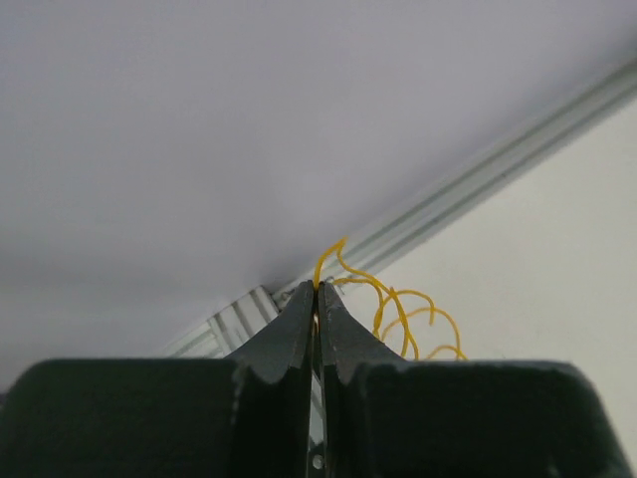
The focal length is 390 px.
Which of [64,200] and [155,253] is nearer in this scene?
[64,200]

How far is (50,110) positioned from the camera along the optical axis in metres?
0.213

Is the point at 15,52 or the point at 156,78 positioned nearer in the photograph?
the point at 15,52

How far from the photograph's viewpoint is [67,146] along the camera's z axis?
0.769 ft

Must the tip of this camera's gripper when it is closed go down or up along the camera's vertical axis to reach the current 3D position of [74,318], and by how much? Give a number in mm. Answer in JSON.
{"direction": "down", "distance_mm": 53}

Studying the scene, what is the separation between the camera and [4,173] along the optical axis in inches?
8.91

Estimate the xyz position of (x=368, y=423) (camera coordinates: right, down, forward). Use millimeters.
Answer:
(4, 14, 32)

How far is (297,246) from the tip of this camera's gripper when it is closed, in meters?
0.367

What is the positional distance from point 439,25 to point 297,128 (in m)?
0.148

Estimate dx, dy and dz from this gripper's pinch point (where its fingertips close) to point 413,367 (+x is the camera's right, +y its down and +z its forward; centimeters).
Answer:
(0.9, -0.7, -11.7)

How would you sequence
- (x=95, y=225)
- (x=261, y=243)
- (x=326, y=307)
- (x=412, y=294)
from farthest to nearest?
(x=412, y=294), (x=261, y=243), (x=95, y=225), (x=326, y=307)

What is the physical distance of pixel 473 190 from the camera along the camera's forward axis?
566mm

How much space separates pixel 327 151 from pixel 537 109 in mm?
396

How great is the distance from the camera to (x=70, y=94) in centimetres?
21.1

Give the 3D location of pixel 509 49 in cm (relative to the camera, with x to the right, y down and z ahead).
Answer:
(20.1, -21.0, 41.4)

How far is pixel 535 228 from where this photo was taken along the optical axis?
20.20 inches

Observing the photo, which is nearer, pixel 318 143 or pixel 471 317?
pixel 318 143

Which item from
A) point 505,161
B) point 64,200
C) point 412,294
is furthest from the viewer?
point 505,161

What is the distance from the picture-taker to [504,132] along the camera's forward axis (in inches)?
23.08

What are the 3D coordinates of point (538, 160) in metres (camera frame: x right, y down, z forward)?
(0.310, -0.120, 0.551)

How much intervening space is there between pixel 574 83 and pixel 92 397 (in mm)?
729

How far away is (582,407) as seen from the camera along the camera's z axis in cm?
3.1

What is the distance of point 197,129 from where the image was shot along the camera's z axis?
278mm

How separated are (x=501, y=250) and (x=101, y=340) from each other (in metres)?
0.499

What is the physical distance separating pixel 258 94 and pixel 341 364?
0.826 feet

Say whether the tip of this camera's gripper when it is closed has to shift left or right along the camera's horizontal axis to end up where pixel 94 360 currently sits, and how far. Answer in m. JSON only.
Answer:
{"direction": "left", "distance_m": 0.018}

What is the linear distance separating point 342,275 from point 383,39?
0.329m
